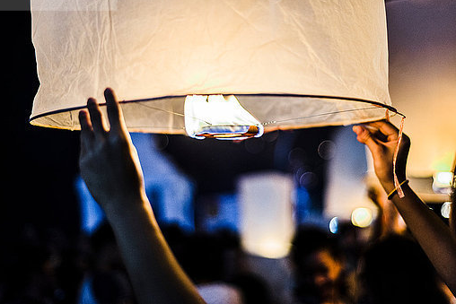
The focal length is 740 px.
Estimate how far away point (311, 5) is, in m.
1.057
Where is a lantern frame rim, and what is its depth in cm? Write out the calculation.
Location: (182, 96)
Edges: (29, 120), (400, 112)
Apparent size = sqrt((400 - 29)^2 + (120 - 112)^2) = 371 px
Real size ≈ 57.0 cm
Depth = focal length * real size / apparent size = 740 * 57.0 / 371 = 113.7 cm
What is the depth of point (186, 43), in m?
1.039
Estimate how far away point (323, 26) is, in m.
1.066
